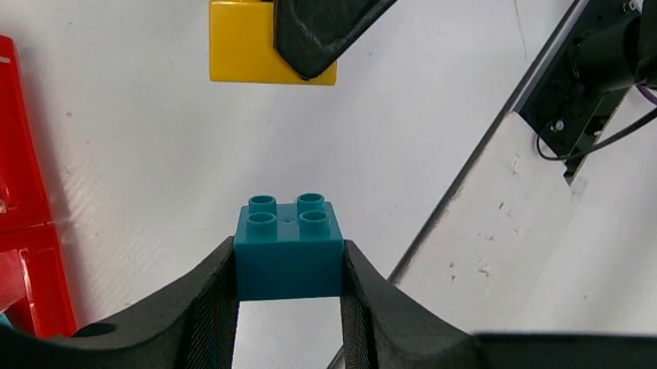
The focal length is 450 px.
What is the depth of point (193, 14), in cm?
34.4
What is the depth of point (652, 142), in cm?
51.7
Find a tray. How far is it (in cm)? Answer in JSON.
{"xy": [7, 156], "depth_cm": 26.7}
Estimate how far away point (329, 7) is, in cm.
9.8
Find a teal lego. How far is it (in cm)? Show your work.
Position in the image: (288, 248)
Edges: (234, 249), (343, 244)
Apparent size = √((343 − 234)² + (249 − 244)²) = 109 px
True size ≈ 3.0 cm
Depth = focal length × true size ÷ apparent size = 450 × 3.0 ÷ 109 = 12.4 cm
